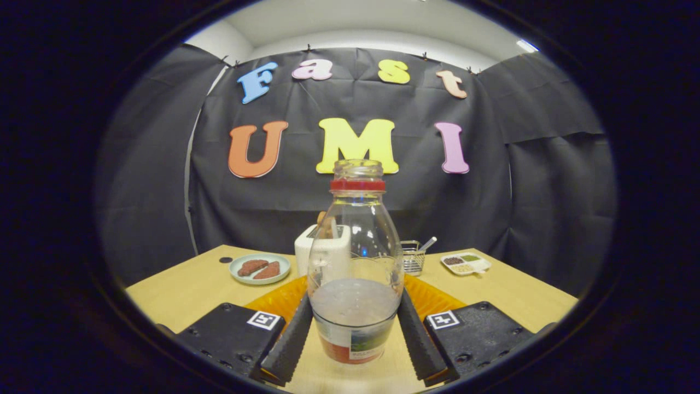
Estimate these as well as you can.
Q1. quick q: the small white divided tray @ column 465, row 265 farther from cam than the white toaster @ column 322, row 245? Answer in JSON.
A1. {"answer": true}

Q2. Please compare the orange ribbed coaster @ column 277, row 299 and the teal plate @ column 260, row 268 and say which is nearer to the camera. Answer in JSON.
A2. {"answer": "orange ribbed coaster"}

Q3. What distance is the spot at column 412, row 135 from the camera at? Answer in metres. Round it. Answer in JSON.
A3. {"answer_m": 0.72}

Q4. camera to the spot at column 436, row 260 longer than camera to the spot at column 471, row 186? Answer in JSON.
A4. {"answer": false}

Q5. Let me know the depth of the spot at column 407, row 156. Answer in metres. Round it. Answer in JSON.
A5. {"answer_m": 0.72}

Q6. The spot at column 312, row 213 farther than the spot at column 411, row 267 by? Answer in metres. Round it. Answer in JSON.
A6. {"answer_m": 0.24}

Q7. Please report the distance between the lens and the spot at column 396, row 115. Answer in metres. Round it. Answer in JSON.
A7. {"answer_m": 0.72}

